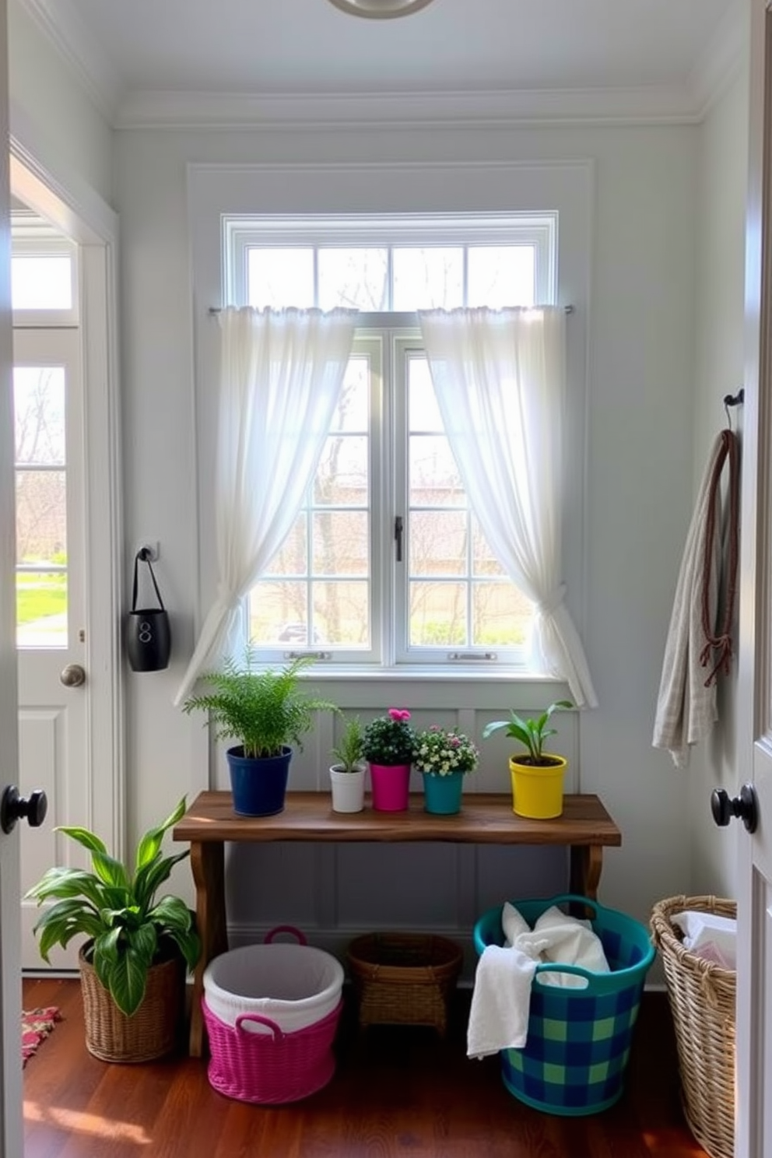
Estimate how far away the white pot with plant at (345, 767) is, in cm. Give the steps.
Opposite edges: (347, 719), (347, 814)
Actual size ≈ 27.1 cm
Apparent size = 814 - 719 = 95 px
Focal length ≈ 870 px
Distance from the camera = focal length × actual size / apparent size = 870 × 27.1 / 95 = 248.2 cm
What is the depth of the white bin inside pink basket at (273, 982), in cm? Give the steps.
Opposite edges: (203, 977), (342, 995)
Actual size ≈ 39.3 cm
Apparent size = √((342 - 203)² + (995 - 977)²) = 140 px
Distance from the camera = focal length × actual size / apparent size = 870 × 39.3 / 140 = 244.2 cm
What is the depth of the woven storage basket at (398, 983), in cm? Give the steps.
Opposite edges: (347, 961), (462, 961)
Actual size ≈ 32.4 cm
Apparent size = 462 - 347 = 115 px
Distance from the camera = focal length × actual size / apparent size = 870 × 32.4 / 115 = 245.1 cm
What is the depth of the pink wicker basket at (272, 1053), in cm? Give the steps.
Opposite edges: (204, 1021), (339, 1021)
Actual size ≈ 33.9 cm
Apparent size = 339 - 204 = 135 px
Distance from the camera = focal length × actual size / apparent size = 870 × 33.9 / 135 = 218.5 cm
